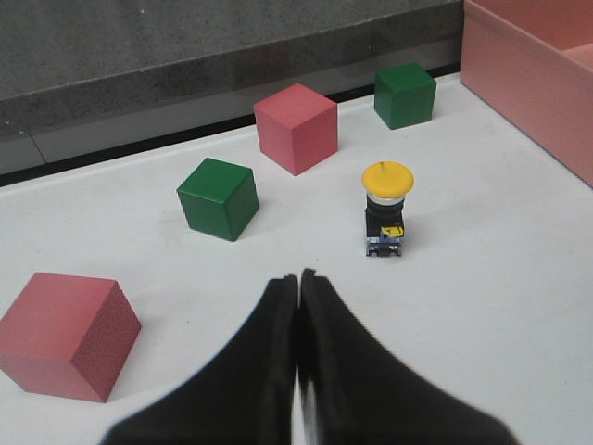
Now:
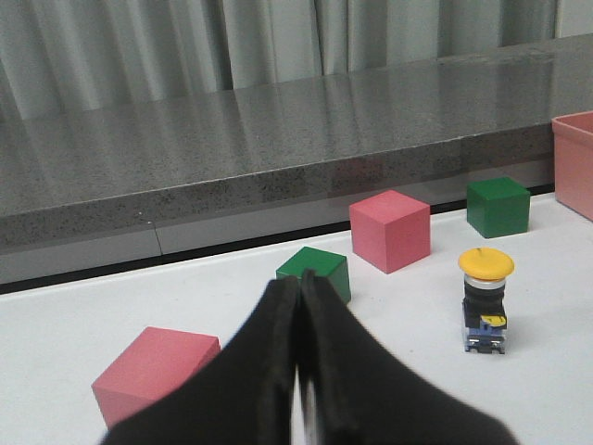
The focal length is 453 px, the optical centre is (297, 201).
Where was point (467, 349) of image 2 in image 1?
[368, 254]
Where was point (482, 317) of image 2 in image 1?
[382, 228]
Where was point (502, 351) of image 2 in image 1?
[399, 254]
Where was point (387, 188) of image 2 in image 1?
[295, 79]
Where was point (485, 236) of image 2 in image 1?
[391, 127]
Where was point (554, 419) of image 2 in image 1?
[439, 317]
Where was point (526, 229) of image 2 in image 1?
[430, 117]
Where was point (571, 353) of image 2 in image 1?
[458, 251]
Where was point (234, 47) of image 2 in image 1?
out of view
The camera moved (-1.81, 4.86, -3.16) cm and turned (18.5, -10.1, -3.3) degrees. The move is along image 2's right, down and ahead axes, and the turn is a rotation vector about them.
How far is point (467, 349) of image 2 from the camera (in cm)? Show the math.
Match in image 1: (368, 254)
Lens distortion: small
Corrected for the turn = (368, 254) rotated by (-18.5, 10.1, 3.3) degrees = (457, 428)
Shift in y = 428 − 349 = 79 px
Pixels from centre = 428 − 201 = 227 px
Depth = (focal length × move down − pixels from centre × move ahead) ÷ shift = (453 × 4.86 − 227 × (-3.16)) ÷ 79 = (2201.58 − (-717.32)) ÷ 79 = 2918.9 ÷ 79 = 36.9 cm
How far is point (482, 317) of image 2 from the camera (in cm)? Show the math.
Match in image 1: (382, 228)
Lens distortion: small
Corrected for the turn = (382, 228) rotated by (-18.5, 10.1, 3.3) degrees = (473, 398)
Shift in y = 398 − 317 = 81 px
Pixels from centre = 398 − 201 = 197 px
Depth = (focal length × move down − pixels from centre × move ahead) ÷ shift = (453 × 4.86 − 197 × (-3.16)) ÷ 81 = (2201.58 − (-622.52)) ÷ 81 = 2824.1 ÷ 81 = 34.9 cm
